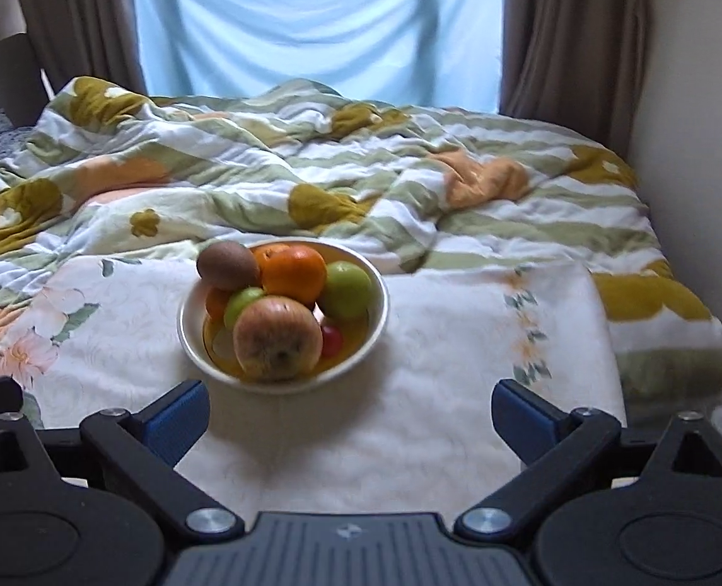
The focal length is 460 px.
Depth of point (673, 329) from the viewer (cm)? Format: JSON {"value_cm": 53.3}
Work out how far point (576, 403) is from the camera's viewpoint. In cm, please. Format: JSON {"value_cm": 36.7}
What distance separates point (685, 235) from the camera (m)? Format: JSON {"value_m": 0.915}
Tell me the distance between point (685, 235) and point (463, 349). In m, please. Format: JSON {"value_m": 0.856}
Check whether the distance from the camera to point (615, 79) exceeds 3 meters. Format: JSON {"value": false}
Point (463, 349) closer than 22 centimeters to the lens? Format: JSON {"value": false}
